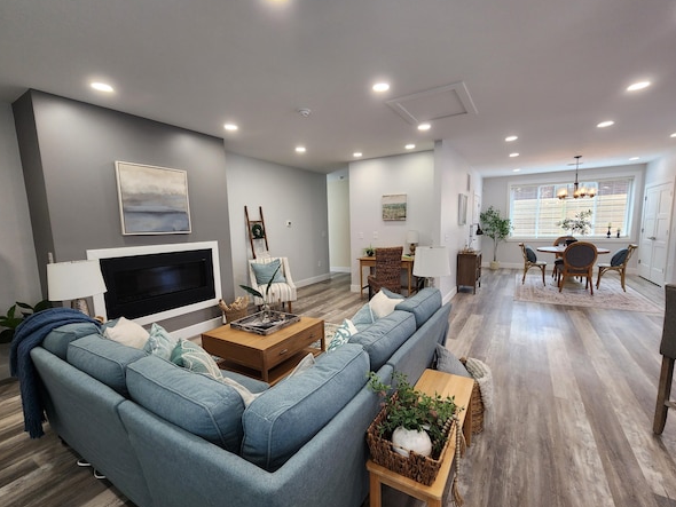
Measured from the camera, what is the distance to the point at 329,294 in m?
5.80

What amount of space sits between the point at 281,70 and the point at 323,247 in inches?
201

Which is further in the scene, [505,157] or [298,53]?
[505,157]

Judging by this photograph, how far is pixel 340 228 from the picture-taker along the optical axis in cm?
843

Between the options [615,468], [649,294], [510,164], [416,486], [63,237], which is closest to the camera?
[416,486]

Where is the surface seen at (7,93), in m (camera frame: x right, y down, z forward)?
(-2.84, -1.38, 2.64)

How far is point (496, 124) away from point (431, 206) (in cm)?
168

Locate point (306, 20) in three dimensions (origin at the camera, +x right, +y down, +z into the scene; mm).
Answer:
(-182, -1374, 1765)

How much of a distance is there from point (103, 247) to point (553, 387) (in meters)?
4.42

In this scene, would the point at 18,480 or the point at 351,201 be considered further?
the point at 351,201

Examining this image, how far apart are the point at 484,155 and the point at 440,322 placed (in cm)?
446

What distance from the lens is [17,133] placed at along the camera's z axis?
287 centimetres

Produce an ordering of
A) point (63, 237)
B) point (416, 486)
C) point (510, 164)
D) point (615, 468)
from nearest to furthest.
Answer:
point (416, 486) < point (615, 468) < point (63, 237) < point (510, 164)

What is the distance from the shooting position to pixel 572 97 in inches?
113

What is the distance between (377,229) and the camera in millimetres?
5693

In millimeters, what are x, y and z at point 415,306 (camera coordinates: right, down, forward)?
(538, 367, 2021)

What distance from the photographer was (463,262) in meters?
5.61

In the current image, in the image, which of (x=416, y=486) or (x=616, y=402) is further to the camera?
(x=616, y=402)

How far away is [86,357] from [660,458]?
10.8 ft

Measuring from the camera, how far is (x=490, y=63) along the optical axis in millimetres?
2243

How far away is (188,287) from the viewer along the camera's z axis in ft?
12.6

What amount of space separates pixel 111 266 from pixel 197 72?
6.93ft

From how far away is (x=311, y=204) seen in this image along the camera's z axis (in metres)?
6.82
